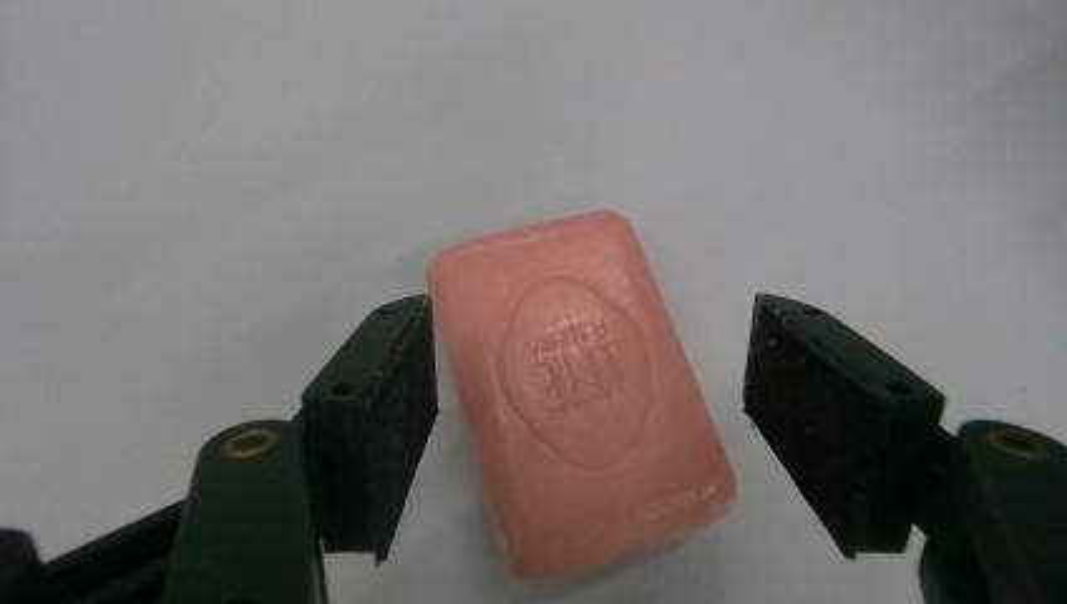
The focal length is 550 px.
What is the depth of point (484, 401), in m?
0.121
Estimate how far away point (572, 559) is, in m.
0.111
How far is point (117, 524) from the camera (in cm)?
13.1
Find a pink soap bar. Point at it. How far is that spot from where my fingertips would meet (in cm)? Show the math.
Where the fingertips would meet: pixel (580, 338), depth ≈ 11.4 cm
Pink soap bar: pixel (597, 446), depth ≈ 11.7 cm
Forward = object depth − fingertip depth = 11.7 − 11.4 = 0.3 cm
Right of the fingertips ≈ 0.4 cm
Down from the fingertips ≈ 2.3 cm
Total distance = √(forward² + right² + down²) = √(0.3² + 0.4² + 2.3²) = 2.4 cm
